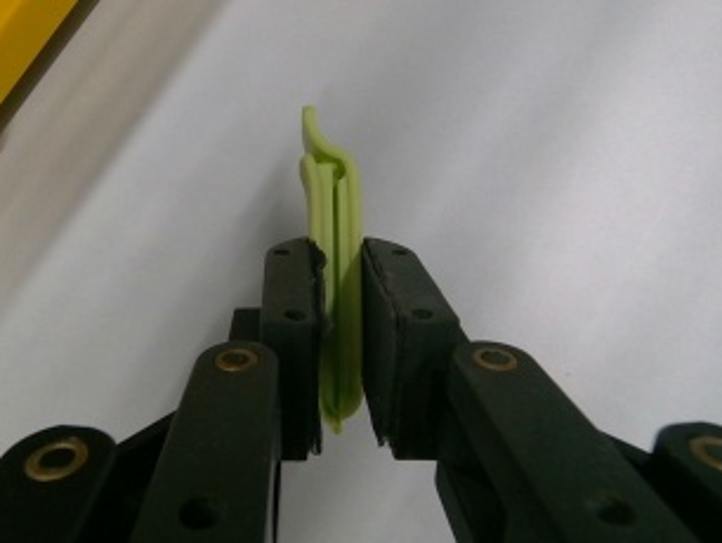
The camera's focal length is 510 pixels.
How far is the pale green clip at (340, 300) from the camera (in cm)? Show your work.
Actual span ≈ 5.1 cm
Endpoints: (327, 143), (350, 413)
Apparent span = √((350 - 327)² + (413 - 143)²) = 271 px
Distance = focal length × actual span / apparent span = 510 × 5.1 / 271 = 9.6 cm
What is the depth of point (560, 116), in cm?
13.9
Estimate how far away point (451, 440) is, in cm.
7.5
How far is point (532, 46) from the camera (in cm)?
14.4
